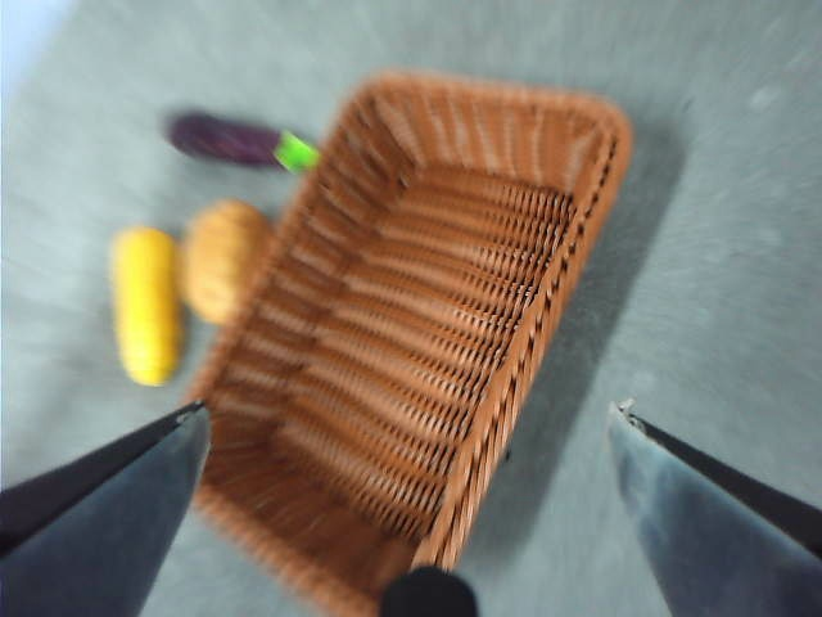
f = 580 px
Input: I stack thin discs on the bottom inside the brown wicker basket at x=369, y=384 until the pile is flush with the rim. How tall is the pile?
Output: 6 centimeters.
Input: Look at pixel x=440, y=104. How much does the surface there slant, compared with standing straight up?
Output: 17°.
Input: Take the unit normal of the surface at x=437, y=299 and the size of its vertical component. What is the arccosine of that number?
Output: 2°.
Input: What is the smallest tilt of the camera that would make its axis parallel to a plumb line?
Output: 31°.
